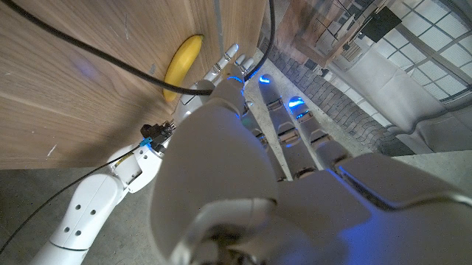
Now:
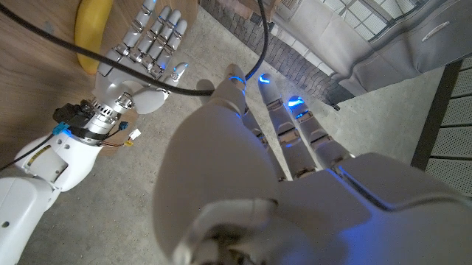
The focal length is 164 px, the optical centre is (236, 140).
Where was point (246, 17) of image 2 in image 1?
[301, 62]
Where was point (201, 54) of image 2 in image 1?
[252, 88]
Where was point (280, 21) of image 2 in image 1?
[336, 69]
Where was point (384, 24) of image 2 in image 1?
[463, 87]
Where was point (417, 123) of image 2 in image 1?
out of view
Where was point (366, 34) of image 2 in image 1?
[438, 93]
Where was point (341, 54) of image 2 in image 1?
[404, 109]
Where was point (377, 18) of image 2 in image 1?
[455, 80]
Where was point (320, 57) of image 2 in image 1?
[376, 108]
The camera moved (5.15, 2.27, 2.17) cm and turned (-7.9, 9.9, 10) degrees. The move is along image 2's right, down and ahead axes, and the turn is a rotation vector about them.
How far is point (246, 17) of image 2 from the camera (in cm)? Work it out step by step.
Match in image 1: (301, 62)
Lens distortion: small, but non-square pixels can throw off triangulation
Depth by eye ≈ 67.2 cm
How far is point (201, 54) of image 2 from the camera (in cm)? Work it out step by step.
Match in image 1: (252, 88)
Lens distortion: small, but non-square pixels can throw off triangulation
Depth by eye ≈ 80.2 cm
